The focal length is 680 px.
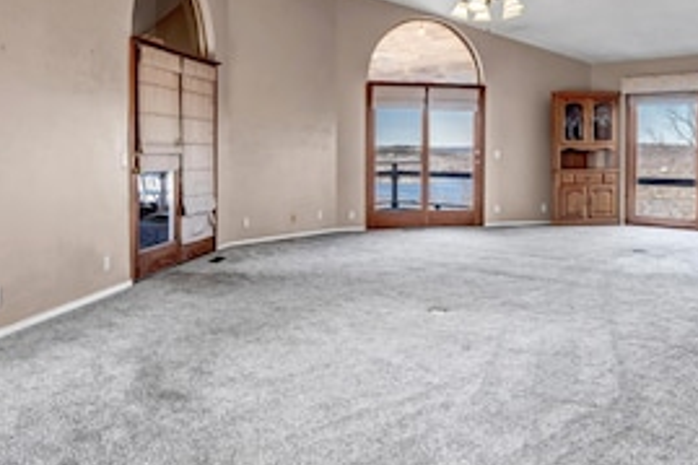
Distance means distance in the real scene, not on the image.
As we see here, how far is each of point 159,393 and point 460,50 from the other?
7836 mm

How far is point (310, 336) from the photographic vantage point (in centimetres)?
423

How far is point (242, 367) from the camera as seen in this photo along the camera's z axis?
364 centimetres

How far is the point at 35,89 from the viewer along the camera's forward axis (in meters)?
4.30

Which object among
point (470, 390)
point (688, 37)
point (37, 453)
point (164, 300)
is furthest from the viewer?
point (688, 37)

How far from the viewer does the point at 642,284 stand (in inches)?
239

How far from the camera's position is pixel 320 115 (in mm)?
8518

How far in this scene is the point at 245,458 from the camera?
2.63 meters

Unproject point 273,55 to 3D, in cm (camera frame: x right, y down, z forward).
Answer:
(-89, -205, 761)

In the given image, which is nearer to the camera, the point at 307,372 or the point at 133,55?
the point at 307,372

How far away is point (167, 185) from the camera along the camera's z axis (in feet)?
20.7

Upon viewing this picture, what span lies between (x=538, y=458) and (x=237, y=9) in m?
5.70

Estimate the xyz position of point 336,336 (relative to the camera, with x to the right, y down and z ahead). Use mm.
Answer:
(-100, 617, 4248)

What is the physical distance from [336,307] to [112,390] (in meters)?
1.99

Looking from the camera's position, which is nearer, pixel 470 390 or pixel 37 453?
pixel 37 453

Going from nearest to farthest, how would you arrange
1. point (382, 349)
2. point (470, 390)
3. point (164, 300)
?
1. point (470, 390)
2. point (382, 349)
3. point (164, 300)

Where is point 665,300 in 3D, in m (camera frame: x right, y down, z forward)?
(2.39, 0.48, 5.47)

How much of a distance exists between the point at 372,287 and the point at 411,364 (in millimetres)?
1999

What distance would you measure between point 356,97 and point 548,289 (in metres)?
4.33

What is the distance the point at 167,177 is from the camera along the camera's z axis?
6284mm

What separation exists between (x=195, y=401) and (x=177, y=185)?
3477 millimetres

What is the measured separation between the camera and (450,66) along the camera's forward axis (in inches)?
388
